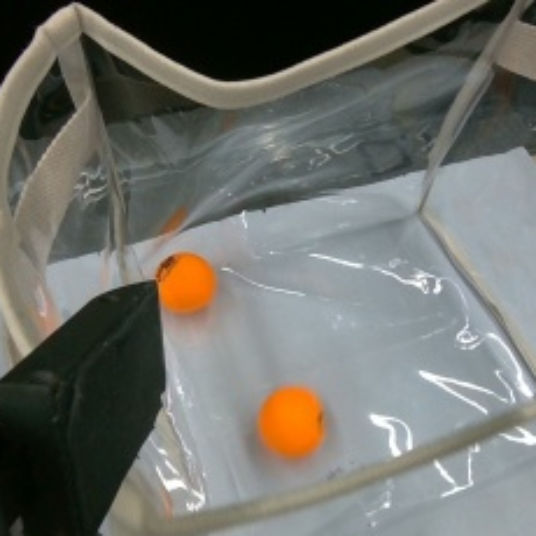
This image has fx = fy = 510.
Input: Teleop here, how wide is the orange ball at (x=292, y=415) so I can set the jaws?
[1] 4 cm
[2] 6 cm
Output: 1
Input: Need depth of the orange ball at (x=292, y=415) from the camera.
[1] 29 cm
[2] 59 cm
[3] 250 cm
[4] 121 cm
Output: 1
